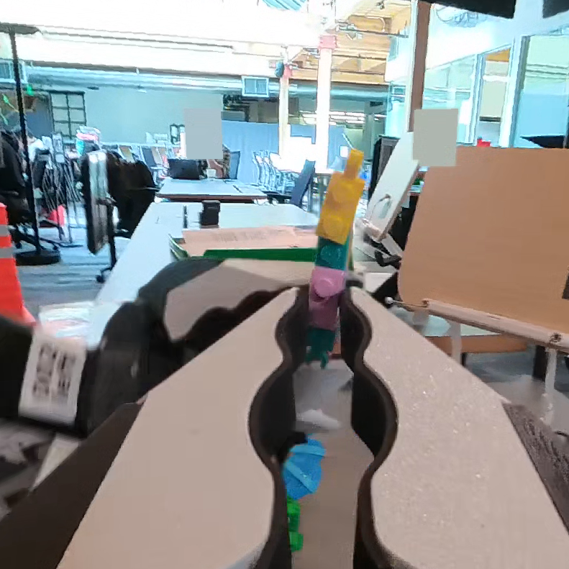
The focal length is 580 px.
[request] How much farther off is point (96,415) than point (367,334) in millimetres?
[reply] About 145 mm
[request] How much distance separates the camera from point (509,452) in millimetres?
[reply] About 81 mm
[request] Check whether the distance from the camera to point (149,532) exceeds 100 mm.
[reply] No
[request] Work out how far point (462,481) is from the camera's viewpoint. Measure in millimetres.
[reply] About 77 mm
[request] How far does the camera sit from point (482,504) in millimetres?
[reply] About 73 mm
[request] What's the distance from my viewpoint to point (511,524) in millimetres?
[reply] About 70 mm
